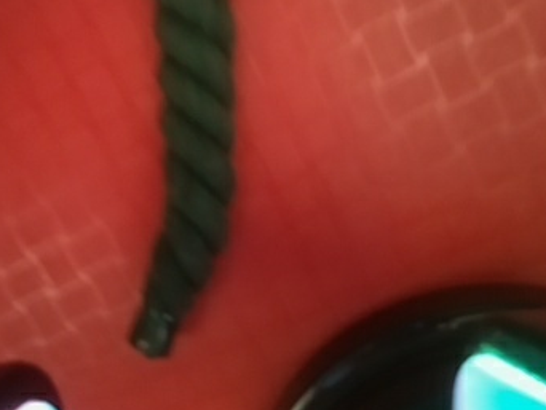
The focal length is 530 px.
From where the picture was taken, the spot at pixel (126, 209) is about 96 millimeters away.
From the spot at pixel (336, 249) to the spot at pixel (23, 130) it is 61 millimeters.
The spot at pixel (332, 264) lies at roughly 95 millimeters from the camera.
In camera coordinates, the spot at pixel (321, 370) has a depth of 91 millimeters.
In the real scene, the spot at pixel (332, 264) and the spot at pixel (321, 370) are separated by 19 millimeters, point to point.
